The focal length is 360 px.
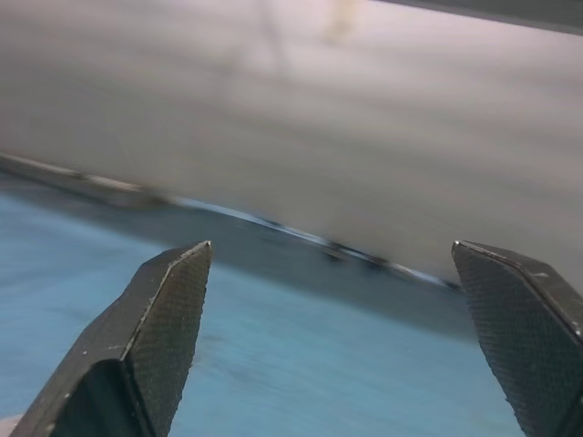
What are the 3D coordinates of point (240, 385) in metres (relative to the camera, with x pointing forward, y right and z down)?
(0.264, -0.040, 0.122)

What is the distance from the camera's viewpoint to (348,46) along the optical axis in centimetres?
55.0

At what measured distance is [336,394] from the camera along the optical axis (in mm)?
282

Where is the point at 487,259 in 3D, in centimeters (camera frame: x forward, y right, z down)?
(8.7, 4.7, 0.9)

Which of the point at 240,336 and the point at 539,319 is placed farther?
the point at 240,336

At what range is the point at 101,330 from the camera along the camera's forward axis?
63mm

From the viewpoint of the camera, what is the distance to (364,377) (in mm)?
314

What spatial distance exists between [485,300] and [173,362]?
7.6 centimetres

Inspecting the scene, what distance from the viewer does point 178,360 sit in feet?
0.26

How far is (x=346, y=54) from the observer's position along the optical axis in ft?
1.82

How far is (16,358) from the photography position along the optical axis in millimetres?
232

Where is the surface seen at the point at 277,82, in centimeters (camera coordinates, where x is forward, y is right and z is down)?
(60.1, -2.9, -23.5)

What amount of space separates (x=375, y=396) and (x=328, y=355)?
0.06m

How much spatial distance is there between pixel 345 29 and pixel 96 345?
1.929 ft

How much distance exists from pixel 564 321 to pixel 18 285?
0.39 m

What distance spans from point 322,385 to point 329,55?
1.582ft

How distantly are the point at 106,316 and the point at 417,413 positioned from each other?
0.940 feet

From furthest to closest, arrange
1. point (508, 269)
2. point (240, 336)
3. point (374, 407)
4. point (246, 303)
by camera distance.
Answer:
point (246, 303) → point (240, 336) → point (374, 407) → point (508, 269)

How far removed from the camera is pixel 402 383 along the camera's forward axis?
12.49 inches

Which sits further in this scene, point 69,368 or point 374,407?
point 374,407

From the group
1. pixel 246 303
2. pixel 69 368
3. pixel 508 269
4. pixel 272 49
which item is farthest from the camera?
pixel 272 49

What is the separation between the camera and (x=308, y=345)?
1.131ft

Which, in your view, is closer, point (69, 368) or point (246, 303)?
point (69, 368)
